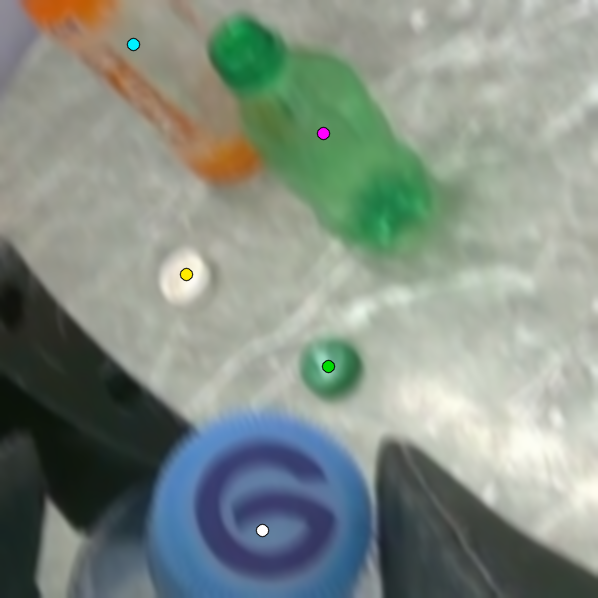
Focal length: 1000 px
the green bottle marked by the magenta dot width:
58 millimeters
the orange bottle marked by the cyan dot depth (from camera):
499 millimeters
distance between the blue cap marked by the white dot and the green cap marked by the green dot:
376 millimeters
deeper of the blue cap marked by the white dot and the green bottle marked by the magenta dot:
The green bottle
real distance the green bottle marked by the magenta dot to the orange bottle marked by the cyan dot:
120 millimeters
